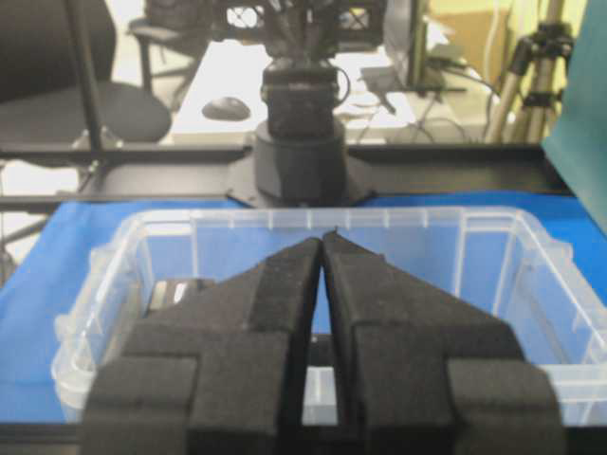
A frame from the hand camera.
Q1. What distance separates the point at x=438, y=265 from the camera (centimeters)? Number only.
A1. 51

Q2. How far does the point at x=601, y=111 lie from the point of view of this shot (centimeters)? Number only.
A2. 71

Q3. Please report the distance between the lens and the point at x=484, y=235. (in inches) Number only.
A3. 20

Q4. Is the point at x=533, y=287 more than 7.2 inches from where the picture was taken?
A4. Yes.

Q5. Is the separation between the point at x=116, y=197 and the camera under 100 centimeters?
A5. Yes.

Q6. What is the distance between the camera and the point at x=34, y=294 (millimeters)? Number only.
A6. 641

